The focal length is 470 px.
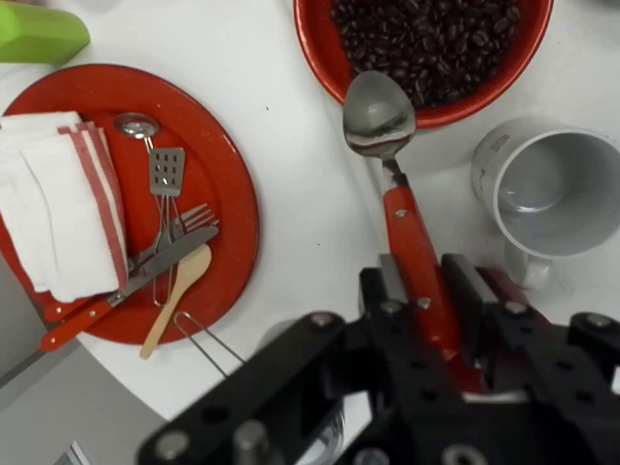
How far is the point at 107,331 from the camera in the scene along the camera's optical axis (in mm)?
467

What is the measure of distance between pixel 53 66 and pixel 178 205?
158 millimetres

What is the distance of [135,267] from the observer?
1.459 feet

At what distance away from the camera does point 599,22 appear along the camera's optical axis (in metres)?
0.33

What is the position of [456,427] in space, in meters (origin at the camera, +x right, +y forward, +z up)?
(0.024, 0.077, -0.032)

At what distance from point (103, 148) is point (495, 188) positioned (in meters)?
0.33

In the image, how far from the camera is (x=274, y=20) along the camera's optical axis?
375mm

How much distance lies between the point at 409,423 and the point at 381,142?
0.590 ft

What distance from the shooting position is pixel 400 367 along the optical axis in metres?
0.10

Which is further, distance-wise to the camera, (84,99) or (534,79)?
(84,99)

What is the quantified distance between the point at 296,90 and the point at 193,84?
88mm

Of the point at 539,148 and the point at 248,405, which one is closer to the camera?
the point at 248,405

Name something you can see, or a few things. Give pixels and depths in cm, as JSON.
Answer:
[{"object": "red plate", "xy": [230, 194], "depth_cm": 40.9}, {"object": "spoon", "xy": [403, 210], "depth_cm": 18.9}]

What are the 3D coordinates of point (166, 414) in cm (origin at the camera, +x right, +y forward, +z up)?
(-15.2, 51.4, -19.5)

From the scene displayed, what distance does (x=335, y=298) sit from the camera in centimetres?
43.5

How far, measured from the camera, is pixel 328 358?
0.12 m

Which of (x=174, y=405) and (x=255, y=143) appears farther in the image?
(x=174, y=405)

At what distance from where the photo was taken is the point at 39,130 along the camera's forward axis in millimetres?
408
